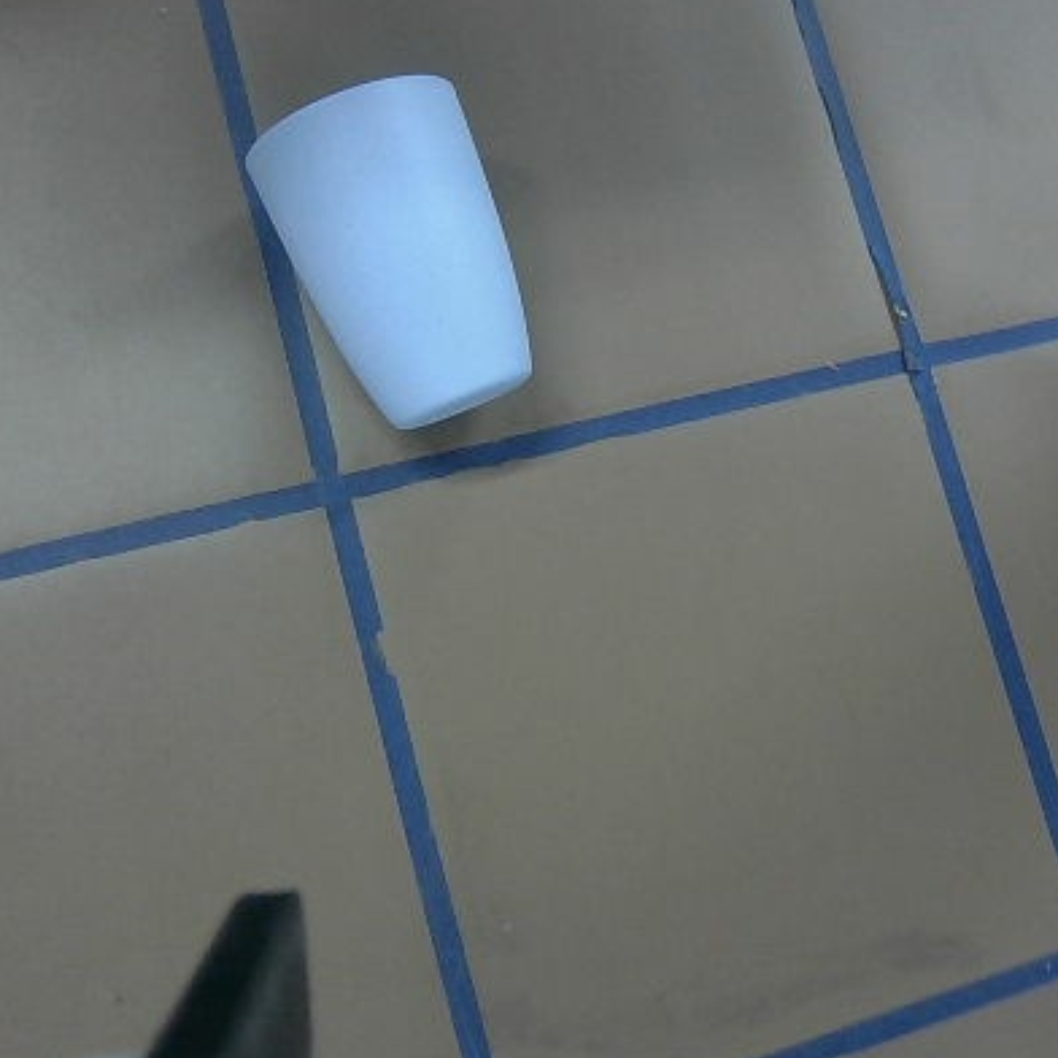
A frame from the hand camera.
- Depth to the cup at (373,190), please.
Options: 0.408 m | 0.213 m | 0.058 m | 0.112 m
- 0.408 m
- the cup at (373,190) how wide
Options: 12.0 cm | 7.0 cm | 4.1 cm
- 7.0 cm
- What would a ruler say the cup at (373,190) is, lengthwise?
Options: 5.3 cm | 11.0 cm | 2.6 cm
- 11.0 cm
